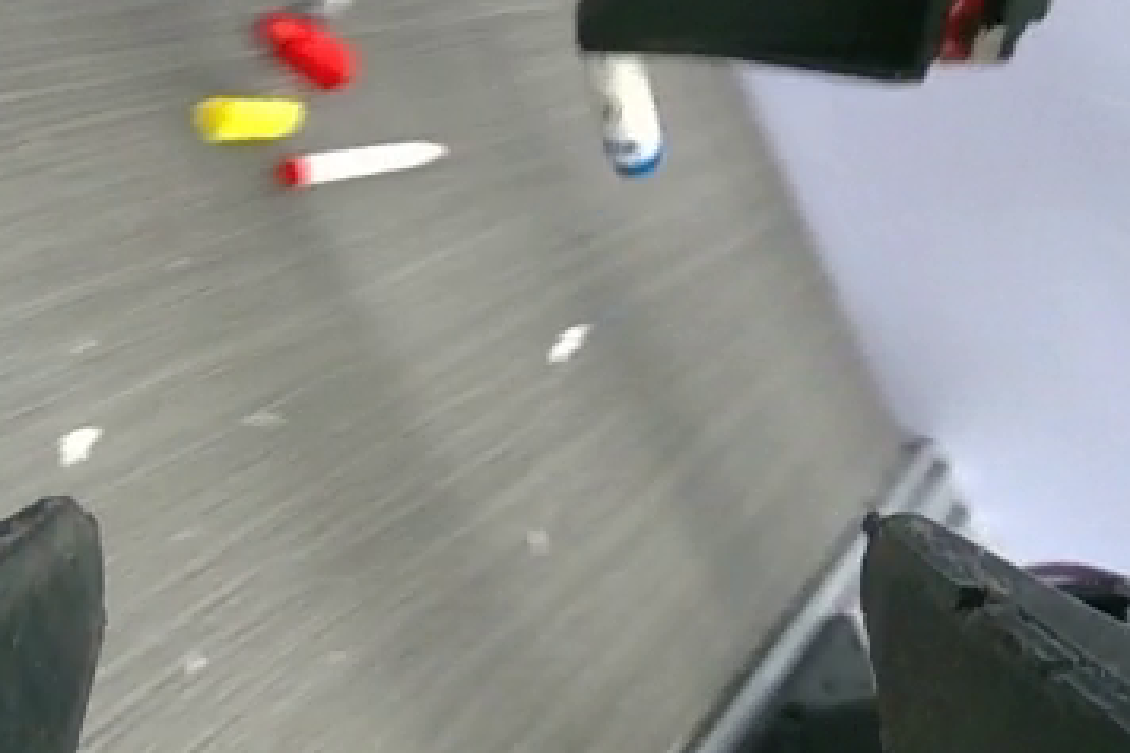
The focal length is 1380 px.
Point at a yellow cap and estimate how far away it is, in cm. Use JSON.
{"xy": [226, 115], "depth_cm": 41.4}
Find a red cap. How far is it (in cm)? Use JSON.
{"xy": [299, 42], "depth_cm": 44.5}
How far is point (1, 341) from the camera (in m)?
0.335
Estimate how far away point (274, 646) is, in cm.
37.2
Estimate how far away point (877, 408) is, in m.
0.764
